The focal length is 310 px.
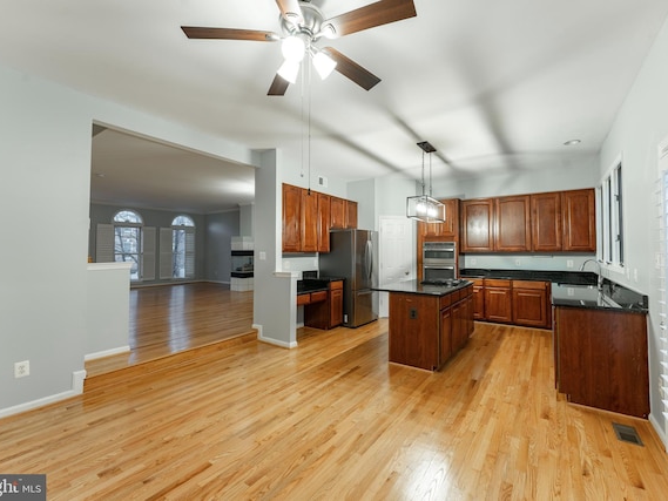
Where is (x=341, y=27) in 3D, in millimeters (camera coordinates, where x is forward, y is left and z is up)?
(1614, -39, 1175)

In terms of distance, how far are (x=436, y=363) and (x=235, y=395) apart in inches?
82.1

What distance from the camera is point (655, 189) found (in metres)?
2.11

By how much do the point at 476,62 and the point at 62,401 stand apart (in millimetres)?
4466

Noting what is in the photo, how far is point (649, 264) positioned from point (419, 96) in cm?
232

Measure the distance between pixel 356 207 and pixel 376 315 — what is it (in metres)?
2.21

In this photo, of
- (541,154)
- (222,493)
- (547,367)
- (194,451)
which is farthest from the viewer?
(541,154)

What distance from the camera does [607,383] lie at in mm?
2489

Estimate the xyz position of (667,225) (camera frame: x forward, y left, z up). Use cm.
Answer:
(182, -203, 15)

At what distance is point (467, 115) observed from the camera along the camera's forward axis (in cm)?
329

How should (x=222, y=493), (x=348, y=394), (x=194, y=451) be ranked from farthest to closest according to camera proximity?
(x=348, y=394), (x=194, y=451), (x=222, y=493)

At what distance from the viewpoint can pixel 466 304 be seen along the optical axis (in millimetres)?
4291

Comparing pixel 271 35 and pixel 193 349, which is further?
pixel 193 349

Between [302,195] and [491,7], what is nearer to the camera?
[491,7]

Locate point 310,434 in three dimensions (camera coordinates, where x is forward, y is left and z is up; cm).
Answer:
(222, 17, -133)

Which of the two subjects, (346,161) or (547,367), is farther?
(346,161)

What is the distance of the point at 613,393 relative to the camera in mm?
2463

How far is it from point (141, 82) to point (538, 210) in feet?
19.7

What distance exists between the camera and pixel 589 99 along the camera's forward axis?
9.57 ft

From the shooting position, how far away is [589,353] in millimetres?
2561

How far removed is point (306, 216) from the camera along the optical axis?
5.12 meters

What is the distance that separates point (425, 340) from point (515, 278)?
9.59 feet

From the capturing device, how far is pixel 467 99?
116 inches
